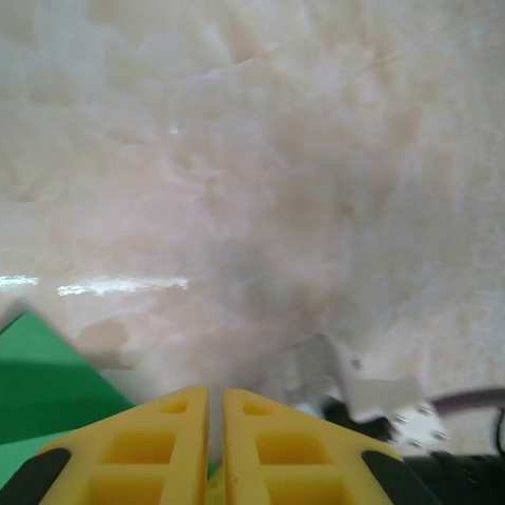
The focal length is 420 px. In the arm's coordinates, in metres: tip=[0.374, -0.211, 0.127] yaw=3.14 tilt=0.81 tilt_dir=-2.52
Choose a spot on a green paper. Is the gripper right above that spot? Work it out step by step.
Green paper: at (26, 389)
Where the gripper would land: (45, 328)
Error right in the image ≈ -0.008 m
Error up in the image ≈ -0.026 m
Image right, in the arm's axes = (cos(yaw), sin(yaw)) = (cos(3.14), sin(3.14)) = (-1.000, 0.002)
Image up, in the arm's axes = (-sin(yaw), cos(yaw)) = (-0.002, -1.000)
Move = error right × image right + error up × image up = -0.008 × (-1.000, 0.002) + (-0.026) × (-0.002, -1.000) = (0.008, 0.026) m
Target = tip + move = (0.374, -0.211) + (0.008, 0.026) = (0.382, -0.185) m
Length of the move = √(0.008² + 0.026²) = 0.027 m
Lined up (within 0.02 m)? 0.027 ≥ 0.02, so no
